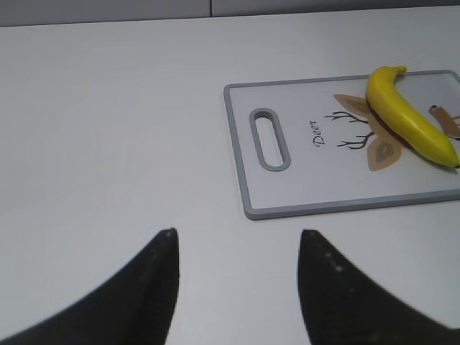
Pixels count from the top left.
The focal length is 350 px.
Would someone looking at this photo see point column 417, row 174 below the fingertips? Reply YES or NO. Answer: NO
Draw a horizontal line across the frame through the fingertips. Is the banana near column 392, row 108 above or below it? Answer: above
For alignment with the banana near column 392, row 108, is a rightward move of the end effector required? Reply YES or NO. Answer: YES
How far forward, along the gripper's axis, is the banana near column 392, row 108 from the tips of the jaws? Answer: 34.4 cm
